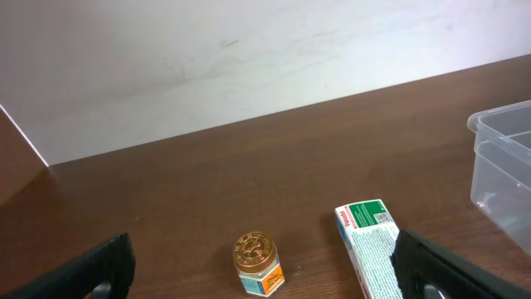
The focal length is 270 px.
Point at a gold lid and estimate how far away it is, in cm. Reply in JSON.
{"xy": [255, 248], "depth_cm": 24.1}
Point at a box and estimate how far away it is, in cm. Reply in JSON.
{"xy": [367, 227], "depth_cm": 26.3}
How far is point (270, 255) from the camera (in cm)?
23.7
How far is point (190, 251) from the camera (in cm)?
32.7
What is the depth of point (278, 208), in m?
0.359
